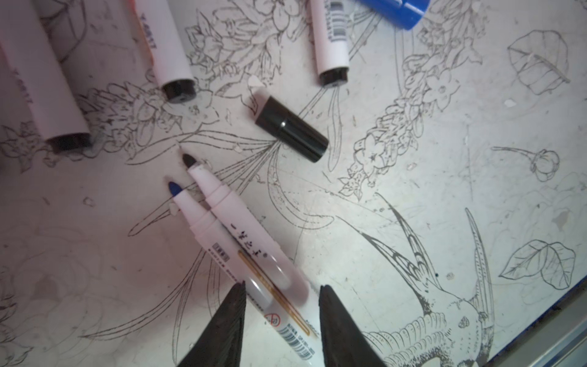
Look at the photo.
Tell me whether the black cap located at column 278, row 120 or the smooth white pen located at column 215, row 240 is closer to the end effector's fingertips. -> The smooth white pen.
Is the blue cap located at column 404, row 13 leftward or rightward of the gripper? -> Right.
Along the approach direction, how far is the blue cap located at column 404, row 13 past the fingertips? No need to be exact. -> 5 centimeters.
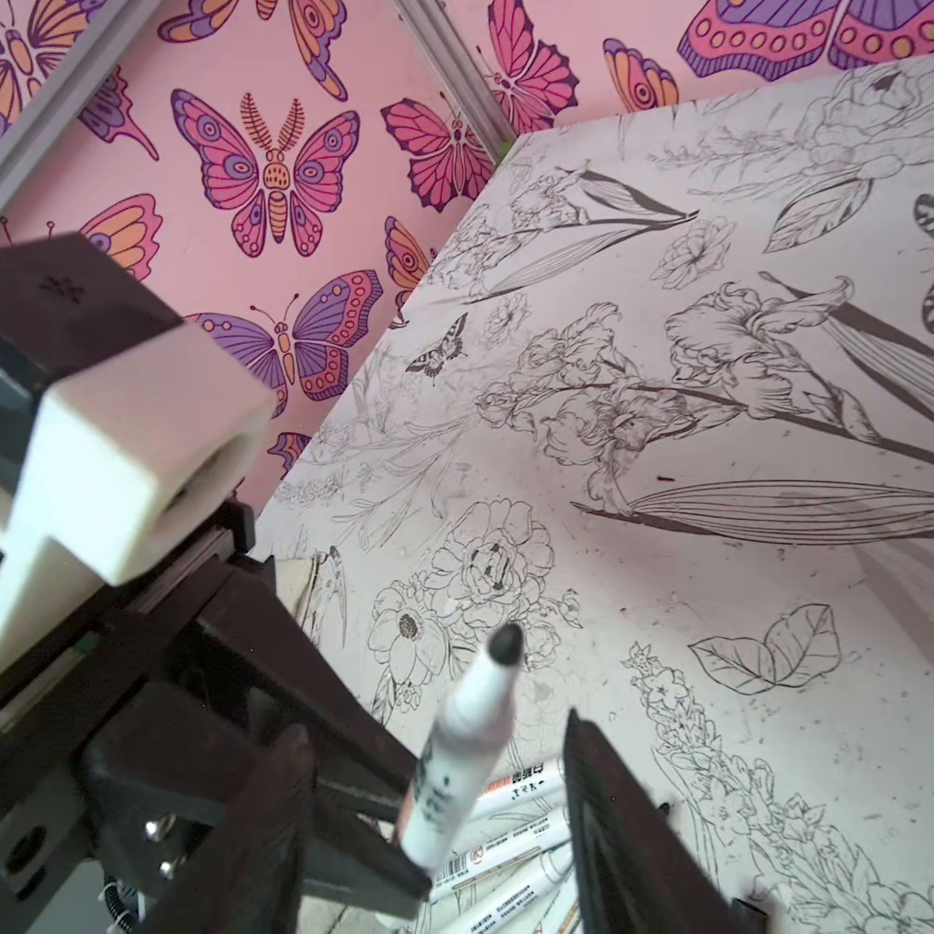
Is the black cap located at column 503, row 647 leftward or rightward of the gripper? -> Right.
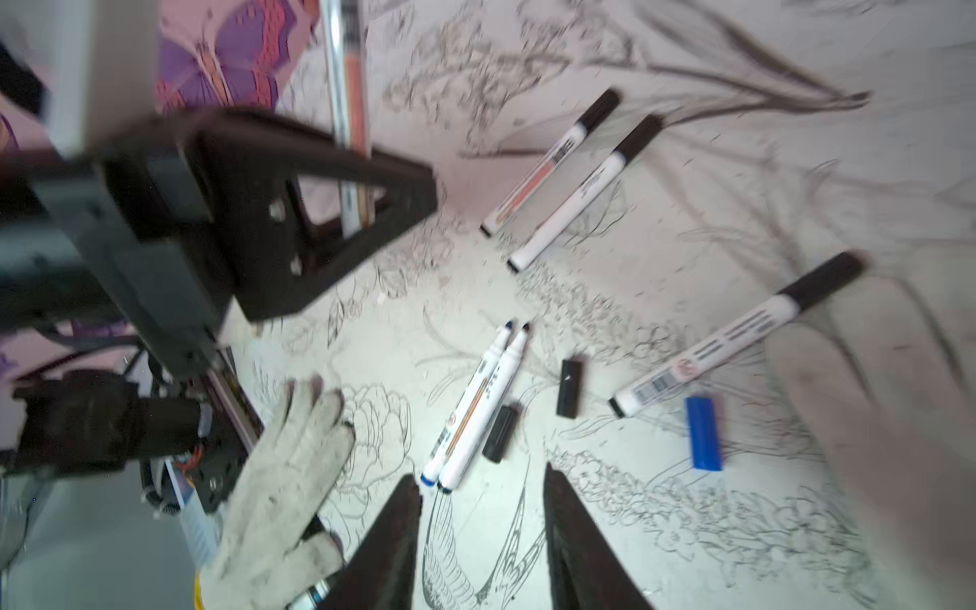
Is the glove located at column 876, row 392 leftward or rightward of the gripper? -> Right.
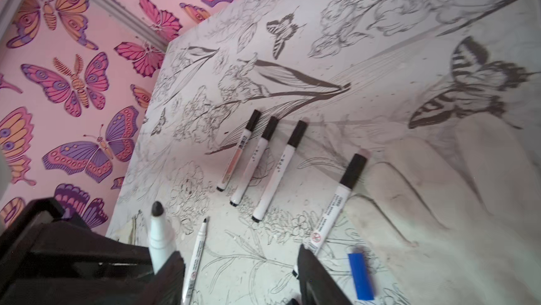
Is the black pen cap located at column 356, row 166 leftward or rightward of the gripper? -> Right.
